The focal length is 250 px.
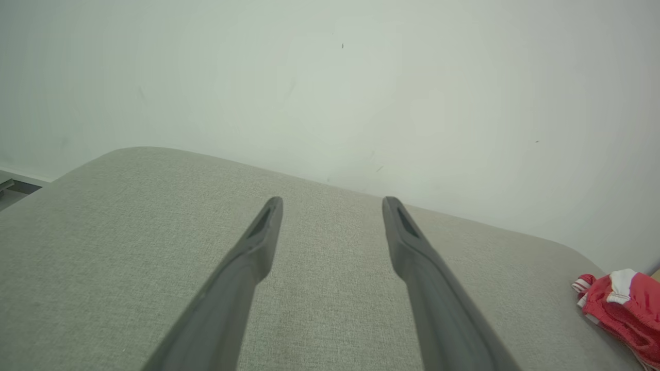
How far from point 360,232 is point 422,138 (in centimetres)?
36.8

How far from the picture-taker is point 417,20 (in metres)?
0.504

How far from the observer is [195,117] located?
1.869 feet

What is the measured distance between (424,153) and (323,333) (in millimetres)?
522

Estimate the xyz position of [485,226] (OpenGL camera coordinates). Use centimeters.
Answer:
(33.3, -10.4, -52.0)

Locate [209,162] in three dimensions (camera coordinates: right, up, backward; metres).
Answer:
(-0.198, 0.026, -0.423)

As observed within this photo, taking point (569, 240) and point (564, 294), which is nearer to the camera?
point (564, 294)

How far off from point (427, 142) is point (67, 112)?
0.851 m

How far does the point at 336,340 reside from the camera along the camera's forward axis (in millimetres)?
208

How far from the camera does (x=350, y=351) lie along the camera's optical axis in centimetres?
20.4

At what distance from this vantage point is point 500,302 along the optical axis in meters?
0.302

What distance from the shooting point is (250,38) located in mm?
507

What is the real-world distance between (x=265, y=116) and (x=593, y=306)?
25.66 inches

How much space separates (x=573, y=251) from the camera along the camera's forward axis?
56.7 centimetres

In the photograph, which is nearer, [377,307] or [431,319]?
[431,319]

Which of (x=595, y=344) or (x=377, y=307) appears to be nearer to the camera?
(x=377, y=307)

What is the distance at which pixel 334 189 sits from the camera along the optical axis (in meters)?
0.457

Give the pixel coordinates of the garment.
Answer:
(624, 304)
